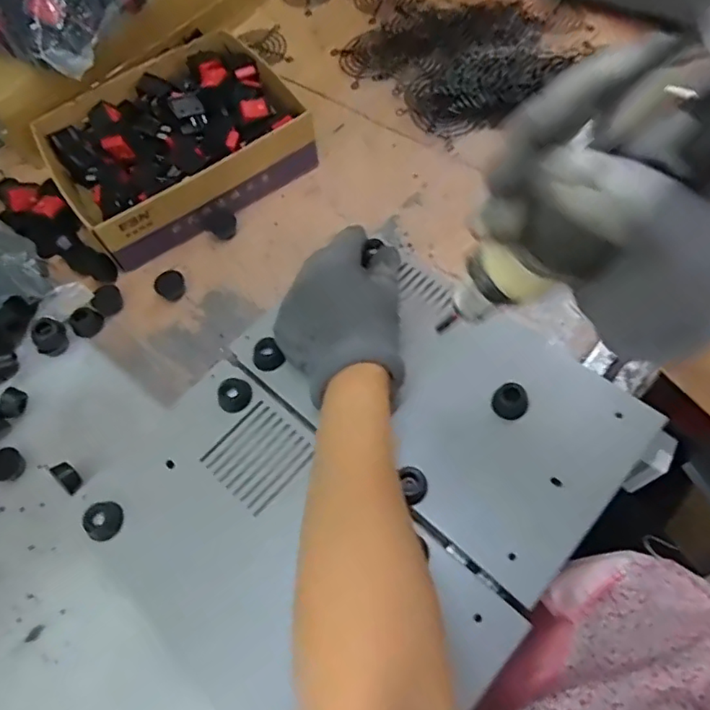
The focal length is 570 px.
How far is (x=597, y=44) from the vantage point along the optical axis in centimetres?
55.6

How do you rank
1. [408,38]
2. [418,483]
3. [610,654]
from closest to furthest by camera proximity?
[418,483] → [610,654] → [408,38]

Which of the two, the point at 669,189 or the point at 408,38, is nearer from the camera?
the point at 669,189

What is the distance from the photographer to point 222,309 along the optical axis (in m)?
0.471

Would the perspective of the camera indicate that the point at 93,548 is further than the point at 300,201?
No

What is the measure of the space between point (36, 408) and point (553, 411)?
39.3 centimetres

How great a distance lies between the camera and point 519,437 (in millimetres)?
430

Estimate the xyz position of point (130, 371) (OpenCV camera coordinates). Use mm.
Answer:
(-177, 13, 449)

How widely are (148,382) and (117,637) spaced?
177mm

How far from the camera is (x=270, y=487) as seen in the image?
15.17 inches

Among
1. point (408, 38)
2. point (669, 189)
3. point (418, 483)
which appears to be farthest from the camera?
point (408, 38)

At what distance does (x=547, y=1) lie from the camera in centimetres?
59.6

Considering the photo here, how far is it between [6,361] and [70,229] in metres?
0.129

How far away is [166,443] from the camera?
40.6 centimetres

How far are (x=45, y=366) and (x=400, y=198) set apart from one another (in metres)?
0.328

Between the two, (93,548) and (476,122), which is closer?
(93,548)

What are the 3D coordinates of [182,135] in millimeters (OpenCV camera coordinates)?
(-159, -203, 527)

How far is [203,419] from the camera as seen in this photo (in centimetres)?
41.2

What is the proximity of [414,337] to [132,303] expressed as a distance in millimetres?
236

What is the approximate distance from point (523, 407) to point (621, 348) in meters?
0.141

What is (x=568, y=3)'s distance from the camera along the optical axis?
1.929 feet

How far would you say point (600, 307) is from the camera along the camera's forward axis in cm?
24.1

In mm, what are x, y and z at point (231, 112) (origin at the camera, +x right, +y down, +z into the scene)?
(-114, -223, 526)
